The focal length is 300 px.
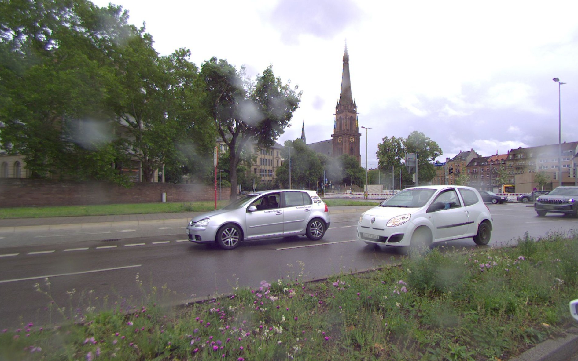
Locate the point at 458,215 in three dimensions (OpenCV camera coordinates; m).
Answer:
(4.00, 0.81, 7.07)

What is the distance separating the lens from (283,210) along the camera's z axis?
8211 mm

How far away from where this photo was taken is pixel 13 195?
2483 cm

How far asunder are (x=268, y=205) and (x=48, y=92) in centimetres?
2358

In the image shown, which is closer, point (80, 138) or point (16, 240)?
point (16, 240)

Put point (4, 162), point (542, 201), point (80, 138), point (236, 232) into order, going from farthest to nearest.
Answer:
point (4, 162) > point (80, 138) > point (542, 201) > point (236, 232)

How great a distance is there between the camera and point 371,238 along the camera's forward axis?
7428mm

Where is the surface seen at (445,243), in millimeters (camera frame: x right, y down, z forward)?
(3565, 1381, 6810)

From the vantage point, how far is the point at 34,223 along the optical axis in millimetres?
11279

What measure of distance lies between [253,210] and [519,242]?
5754mm

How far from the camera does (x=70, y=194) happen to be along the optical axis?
28333 millimetres

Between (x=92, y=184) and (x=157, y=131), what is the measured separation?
809 centimetres

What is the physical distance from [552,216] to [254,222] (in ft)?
51.2

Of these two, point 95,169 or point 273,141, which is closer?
point 273,141

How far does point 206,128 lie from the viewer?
34.8 m

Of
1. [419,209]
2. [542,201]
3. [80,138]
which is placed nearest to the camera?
[419,209]

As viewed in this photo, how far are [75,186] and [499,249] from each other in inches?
1318

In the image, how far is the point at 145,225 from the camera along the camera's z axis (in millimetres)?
12903

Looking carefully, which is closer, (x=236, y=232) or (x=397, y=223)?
(x=397, y=223)

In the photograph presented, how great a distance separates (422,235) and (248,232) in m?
4.16

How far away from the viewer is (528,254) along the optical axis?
219 inches

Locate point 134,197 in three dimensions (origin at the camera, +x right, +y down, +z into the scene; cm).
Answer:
(-1736, 183, 3404)

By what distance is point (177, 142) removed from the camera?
34.1 m
